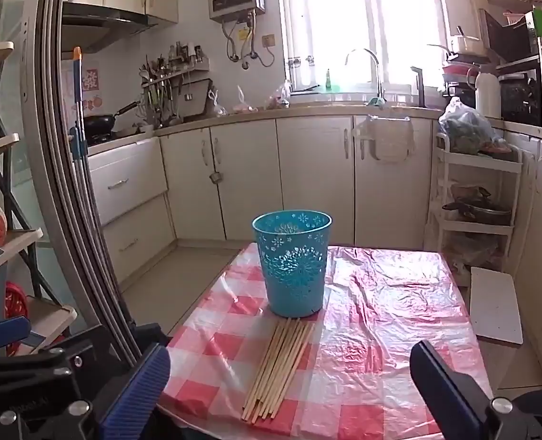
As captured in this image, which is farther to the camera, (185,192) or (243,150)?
(185,192)

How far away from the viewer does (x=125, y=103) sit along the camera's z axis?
1.97 meters

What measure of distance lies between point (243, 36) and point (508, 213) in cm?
188.1

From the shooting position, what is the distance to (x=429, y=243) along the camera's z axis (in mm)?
1171

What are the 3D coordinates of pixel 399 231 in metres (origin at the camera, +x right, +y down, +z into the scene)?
(0.642, 0.045, 1.375)

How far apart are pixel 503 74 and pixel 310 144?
1.19m

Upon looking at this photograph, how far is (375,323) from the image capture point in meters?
0.44

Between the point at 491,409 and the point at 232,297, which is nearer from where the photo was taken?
the point at 491,409

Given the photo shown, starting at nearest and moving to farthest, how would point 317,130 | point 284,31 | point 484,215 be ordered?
point 484,215
point 317,130
point 284,31

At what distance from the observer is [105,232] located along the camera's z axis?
1.26 metres

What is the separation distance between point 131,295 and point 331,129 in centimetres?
130.0

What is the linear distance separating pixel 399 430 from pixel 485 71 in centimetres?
156.2

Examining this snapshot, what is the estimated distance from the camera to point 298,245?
429 mm

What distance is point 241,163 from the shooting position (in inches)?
59.69

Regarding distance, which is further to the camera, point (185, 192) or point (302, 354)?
point (185, 192)

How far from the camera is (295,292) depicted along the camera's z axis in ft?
1.51

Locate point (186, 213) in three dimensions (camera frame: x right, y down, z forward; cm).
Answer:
(-51.4, -5.1, 173.8)

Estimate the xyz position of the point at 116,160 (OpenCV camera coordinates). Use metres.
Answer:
(-0.758, -0.314, 1.284)

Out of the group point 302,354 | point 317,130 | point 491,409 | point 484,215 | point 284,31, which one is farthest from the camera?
point 284,31

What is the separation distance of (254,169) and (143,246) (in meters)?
0.75

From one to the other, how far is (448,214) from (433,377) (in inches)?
46.80

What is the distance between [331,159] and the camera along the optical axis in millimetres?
1366

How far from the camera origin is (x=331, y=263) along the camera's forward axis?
64.6 centimetres
